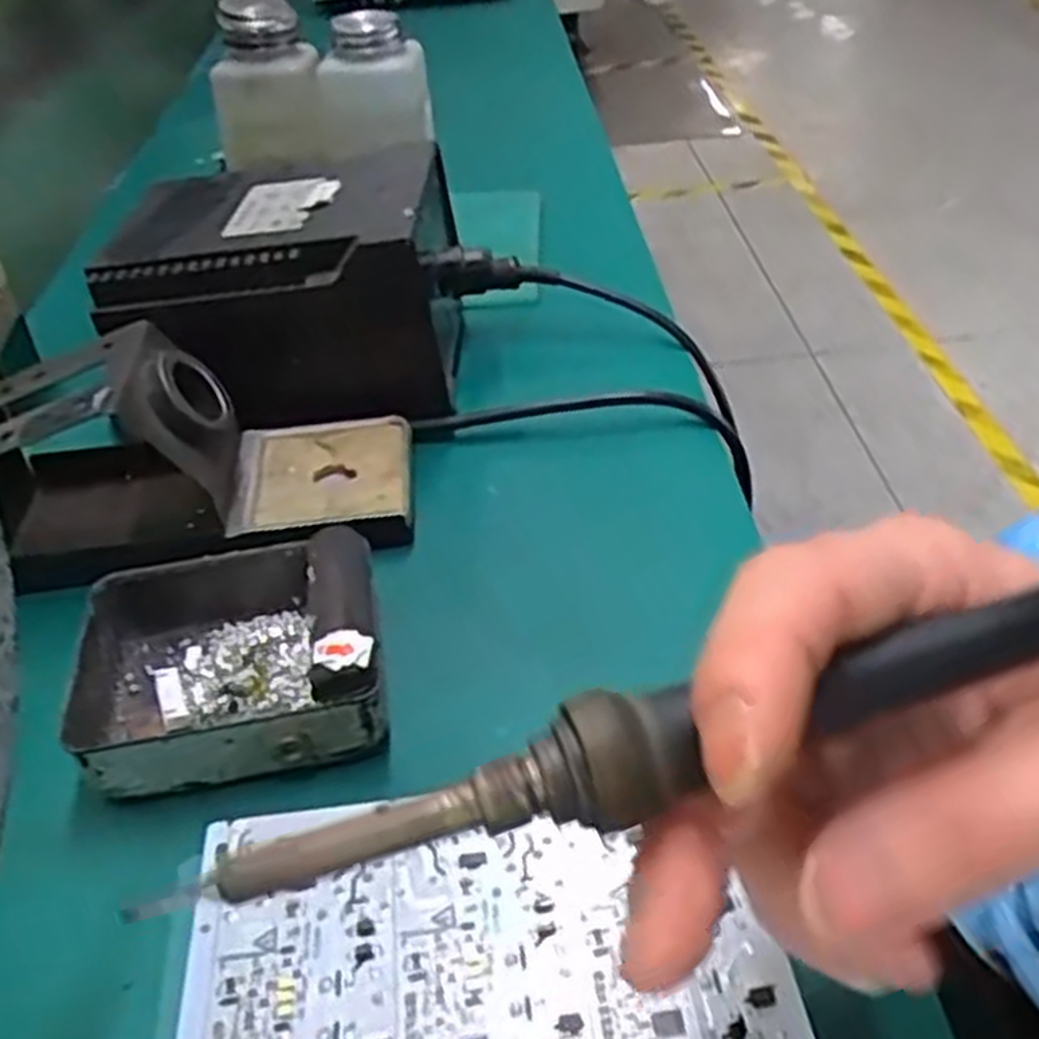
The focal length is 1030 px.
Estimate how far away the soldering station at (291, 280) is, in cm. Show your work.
Opposite edges: (91, 311), (461, 311)
Actual size ~ 16.6 cm
Size in the image = 461 - 91 = 370 px
Distance = focal length * actual size / size in the image = 1030 * 16.6 / 370 = 46.2 cm
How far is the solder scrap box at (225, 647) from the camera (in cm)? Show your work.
Opposite edges: (68, 696), (379, 640)
Actual size ~ 10.1 cm
Size in the image = sqrt((379 - 68)**2 + (696 - 640)**2) = 316 px
Distance = focal length * actual size / size in the image = 1030 * 10.1 / 316 = 32.9 cm
